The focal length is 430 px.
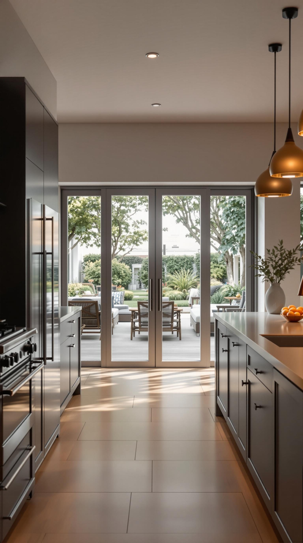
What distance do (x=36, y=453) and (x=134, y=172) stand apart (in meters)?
3.72

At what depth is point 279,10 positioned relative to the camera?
301 cm

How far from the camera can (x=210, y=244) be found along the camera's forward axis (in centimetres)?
574

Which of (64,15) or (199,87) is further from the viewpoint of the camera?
(199,87)

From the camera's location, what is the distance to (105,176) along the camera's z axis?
543cm

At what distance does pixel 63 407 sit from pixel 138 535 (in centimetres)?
179

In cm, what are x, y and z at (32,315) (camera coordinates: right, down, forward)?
(-72, 26, 258)

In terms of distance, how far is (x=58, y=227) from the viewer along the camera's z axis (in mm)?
3406

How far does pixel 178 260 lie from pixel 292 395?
4.06 meters

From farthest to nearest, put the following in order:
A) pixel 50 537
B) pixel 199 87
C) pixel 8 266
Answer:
pixel 199 87, pixel 8 266, pixel 50 537

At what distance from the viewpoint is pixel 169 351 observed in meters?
5.77

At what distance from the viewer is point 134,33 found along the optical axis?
3.31 metres

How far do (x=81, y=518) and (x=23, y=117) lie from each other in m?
2.28

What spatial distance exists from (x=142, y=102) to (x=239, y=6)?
1.89 meters

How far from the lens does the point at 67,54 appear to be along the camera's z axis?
364 centimetres

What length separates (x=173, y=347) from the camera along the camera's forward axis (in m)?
5.76

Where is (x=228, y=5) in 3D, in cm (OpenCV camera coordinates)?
(53, -185, 296)

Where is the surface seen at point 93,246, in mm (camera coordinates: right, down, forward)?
(-784, -343, 5762)

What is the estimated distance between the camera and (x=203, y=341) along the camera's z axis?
5.74 m

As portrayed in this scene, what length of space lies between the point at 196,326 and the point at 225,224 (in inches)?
56.6

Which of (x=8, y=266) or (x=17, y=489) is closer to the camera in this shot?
(x=17, y=489)

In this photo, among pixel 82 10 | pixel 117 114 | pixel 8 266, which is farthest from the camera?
pixel 117 114
